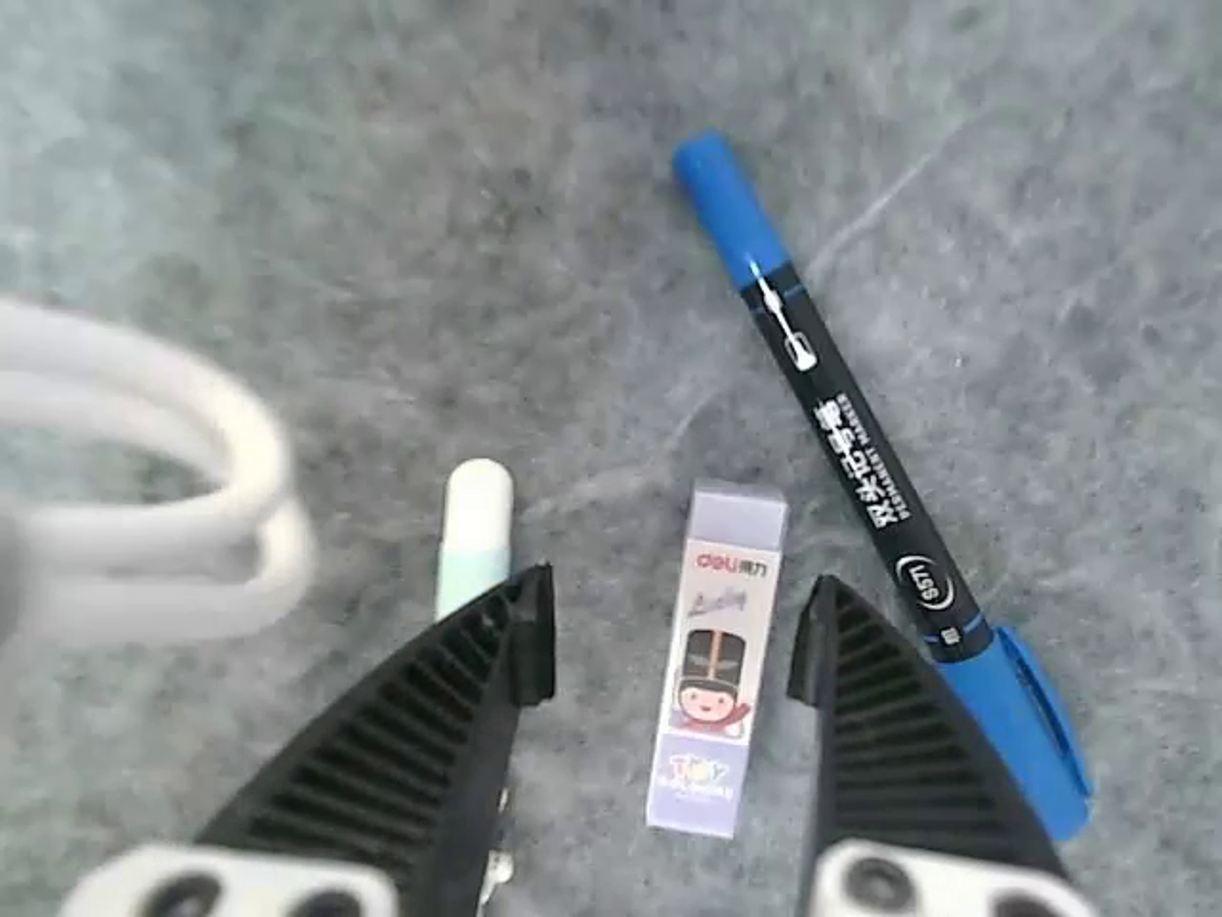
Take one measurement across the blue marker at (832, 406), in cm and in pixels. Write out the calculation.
Physical size ~ 13.7 cm
Opposite edges: (678, 149), (1084, 825)
Size in pixels = sqrt((1084 - 678)**2 + (825 - 149)**2) = 789 px
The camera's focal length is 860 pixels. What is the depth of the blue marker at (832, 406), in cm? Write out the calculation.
Distance from the camera = focal length * physical size / size in pixels = 860 * 13.7 / 789 = 14.9 cm
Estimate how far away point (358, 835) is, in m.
0.085
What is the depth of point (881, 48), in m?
0.149
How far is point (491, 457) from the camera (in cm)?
15.3
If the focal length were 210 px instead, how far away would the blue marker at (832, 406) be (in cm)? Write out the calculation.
Distance from the camera = focal length * physical size / size in pixels = 210 * 13.7 / 789 = 3.6 cm
